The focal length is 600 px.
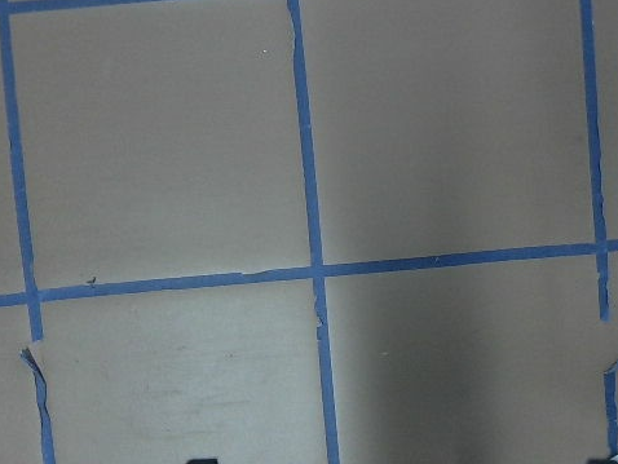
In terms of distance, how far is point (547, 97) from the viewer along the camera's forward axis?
0.492m

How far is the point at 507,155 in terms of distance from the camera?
494 mm

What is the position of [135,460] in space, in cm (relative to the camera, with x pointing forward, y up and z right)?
(51.0, -19.4, -14.7)

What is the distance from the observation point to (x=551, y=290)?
491 mm

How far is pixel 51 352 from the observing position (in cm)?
51.4

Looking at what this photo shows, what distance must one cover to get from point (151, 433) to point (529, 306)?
1.102ft

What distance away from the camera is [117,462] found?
51.0 cm

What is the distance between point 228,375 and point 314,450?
0.097 metres

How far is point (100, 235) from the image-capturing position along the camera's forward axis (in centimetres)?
51.3

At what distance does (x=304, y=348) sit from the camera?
0.502m

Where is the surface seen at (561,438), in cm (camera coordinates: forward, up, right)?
(48.8, -17.6, 21.4)

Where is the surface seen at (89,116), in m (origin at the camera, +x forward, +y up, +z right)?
(0.514, 0.095, -0.180)

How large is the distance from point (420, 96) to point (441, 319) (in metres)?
0.188

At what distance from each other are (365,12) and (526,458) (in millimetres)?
398

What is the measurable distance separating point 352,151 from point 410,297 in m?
0.132

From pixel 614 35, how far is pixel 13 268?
536 mm

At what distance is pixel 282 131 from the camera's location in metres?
0.505

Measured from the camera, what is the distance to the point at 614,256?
0.488 m
